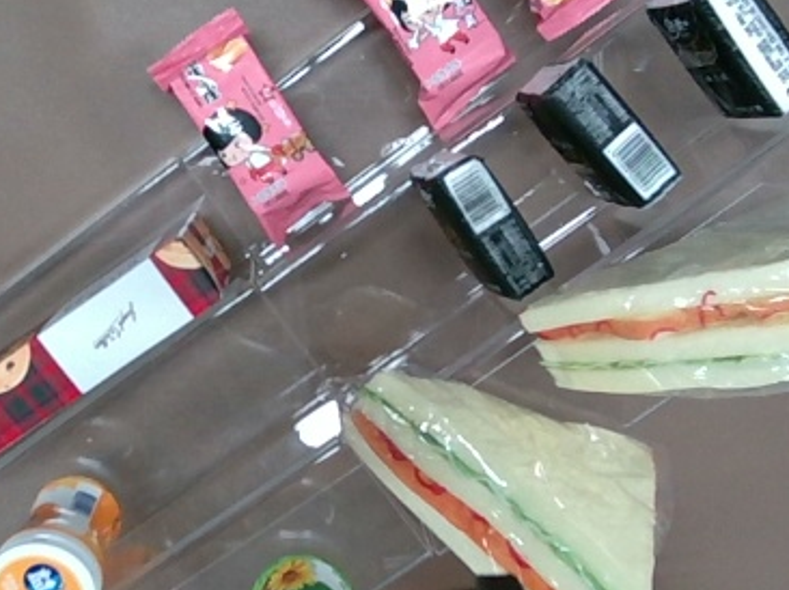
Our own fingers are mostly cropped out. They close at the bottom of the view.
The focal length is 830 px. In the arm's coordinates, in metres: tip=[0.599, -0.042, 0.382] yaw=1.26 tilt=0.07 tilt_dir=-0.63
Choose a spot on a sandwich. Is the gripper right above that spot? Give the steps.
Sandwich: at (537, 500)
Spot straight below the gripper: (292, 265)
Error right in the image: about 0.103 m
Error up in the image: about -0.067 m
Image right, in the arm's axes = (cos(yaw), sin(yaw)) = (cos(1.26), sin(1.26)) = (0.306, 0.952)
Image up, in the arm's axes = (-sin(yaw), cos(yaw)) = (-0.952, 0.306)
Move = error right * image right + error up * image up = 0.103 * (0.306, 0.952) + (-0.067) * (-0.952, 0.306) = (0.095, 0.078) m
New position = tip + move = (0.599, -0.042) + (0.095, 0.078) = (0.694, 0.036) m
Length of the move = sqrt(0.095^2 + 0.078^2) = 0.123 m
Lined up (within 0.02 m)? 0.123 >= 0.02, so no
